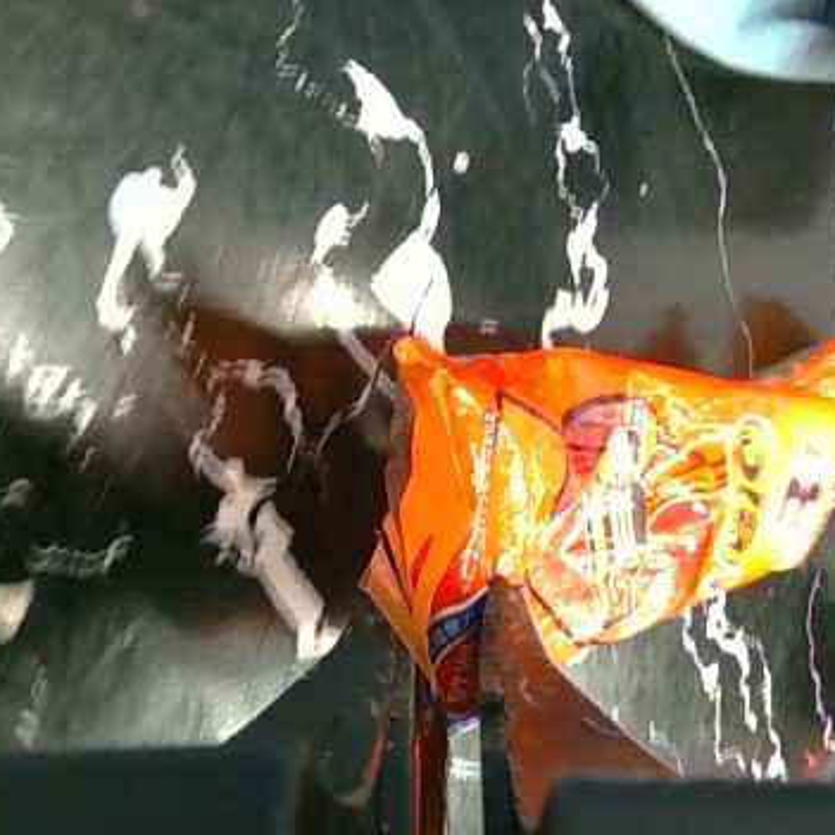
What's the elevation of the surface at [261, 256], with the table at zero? around 0.0 cm
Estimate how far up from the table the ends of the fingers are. around 2.3 cm
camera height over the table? around 12.5 cm
